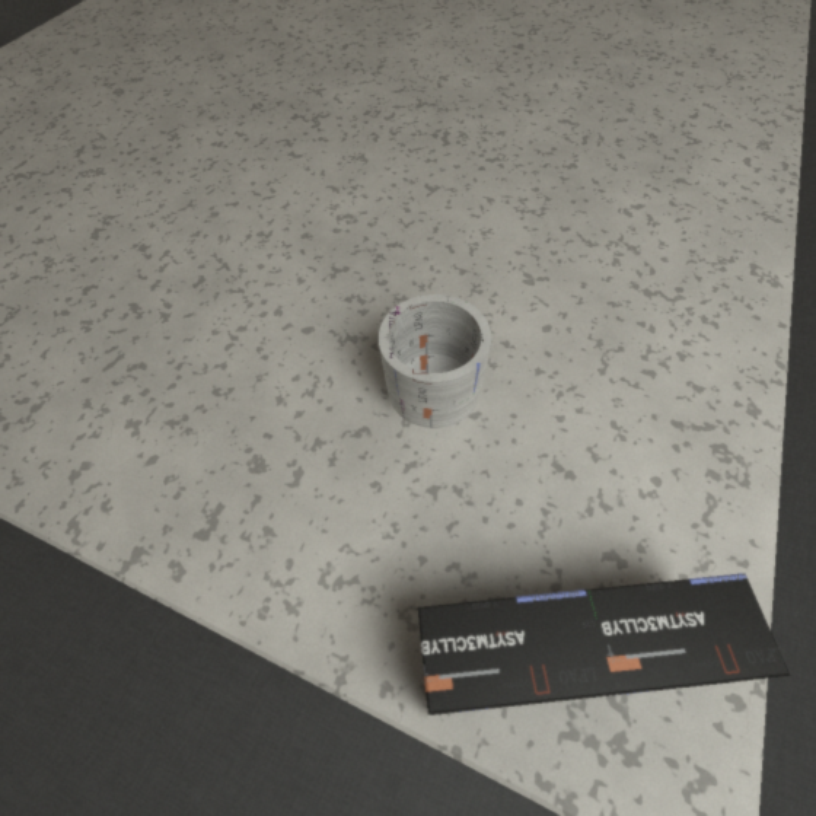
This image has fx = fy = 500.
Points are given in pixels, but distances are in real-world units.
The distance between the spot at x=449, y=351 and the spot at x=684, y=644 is 18 centimeters.
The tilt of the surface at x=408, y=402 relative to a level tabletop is 88 degrees.
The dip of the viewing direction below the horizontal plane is 58 degrees.
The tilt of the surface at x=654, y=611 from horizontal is 0 degrees.
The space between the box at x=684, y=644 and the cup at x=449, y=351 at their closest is 10 centimeters.
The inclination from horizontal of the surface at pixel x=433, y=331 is 88 degrees.
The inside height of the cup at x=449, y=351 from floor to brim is 4 centimeters.
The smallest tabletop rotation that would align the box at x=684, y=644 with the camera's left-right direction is 5 degrees.
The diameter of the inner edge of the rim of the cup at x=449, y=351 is 5 centimeters.
